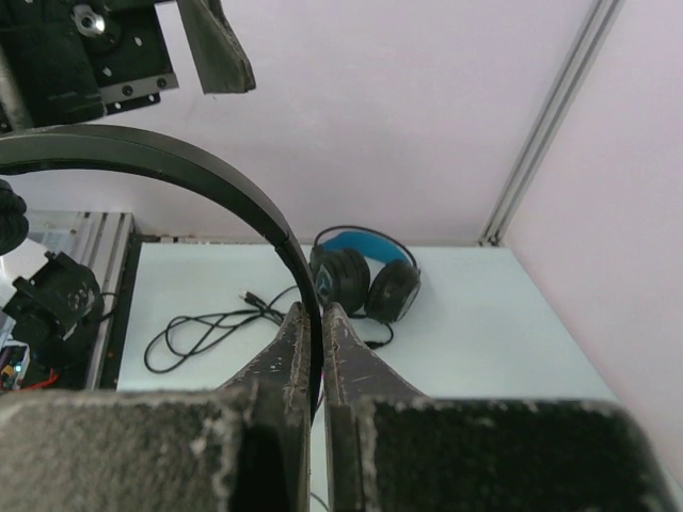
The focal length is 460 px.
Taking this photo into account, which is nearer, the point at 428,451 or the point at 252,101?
the point at 428,451

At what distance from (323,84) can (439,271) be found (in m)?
0.383

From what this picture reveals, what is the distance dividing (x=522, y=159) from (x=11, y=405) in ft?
3.118

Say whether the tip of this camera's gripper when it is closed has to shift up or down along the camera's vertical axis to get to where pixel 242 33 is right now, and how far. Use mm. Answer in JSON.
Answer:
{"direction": "up", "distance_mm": 339}

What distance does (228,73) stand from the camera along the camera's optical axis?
22.2 centimetres

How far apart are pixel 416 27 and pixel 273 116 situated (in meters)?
0.258

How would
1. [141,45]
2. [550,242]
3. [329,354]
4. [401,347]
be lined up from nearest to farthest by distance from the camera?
[329,354]
[141,45]
[401,347]
[550,242]

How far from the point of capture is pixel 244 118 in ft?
2.426

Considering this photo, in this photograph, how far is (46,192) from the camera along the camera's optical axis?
75.4cm

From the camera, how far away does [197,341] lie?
2.075 ft

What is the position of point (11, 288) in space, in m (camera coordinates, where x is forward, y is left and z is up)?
(0.457, 0.343, -0.034)

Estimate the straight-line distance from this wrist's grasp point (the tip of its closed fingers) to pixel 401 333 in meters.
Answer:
0.586

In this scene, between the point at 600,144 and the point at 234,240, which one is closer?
the point at 600,144

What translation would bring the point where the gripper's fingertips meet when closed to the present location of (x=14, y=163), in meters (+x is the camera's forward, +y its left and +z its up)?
(-0.047, 0.068, 0.039)

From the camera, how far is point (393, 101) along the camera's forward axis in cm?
76.9

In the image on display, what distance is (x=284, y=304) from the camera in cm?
71.5

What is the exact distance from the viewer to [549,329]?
78.6cm

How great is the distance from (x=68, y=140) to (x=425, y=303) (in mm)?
714

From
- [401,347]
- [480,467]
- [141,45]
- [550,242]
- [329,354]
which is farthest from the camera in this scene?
[550,242]

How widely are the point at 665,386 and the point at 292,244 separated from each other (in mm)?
703

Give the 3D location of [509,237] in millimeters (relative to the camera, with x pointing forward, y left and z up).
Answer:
(957, -343, 38)

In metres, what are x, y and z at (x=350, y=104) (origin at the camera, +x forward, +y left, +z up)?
(0.758, -0.014, 0.251)

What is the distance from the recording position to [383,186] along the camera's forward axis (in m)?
0.880

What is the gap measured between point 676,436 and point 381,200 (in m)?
0.575

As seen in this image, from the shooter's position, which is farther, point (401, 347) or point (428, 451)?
point (401, 347)

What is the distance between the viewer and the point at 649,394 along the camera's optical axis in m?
0.654

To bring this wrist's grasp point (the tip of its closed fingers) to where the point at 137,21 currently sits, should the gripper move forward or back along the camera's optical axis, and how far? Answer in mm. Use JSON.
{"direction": "forward", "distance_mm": 98}
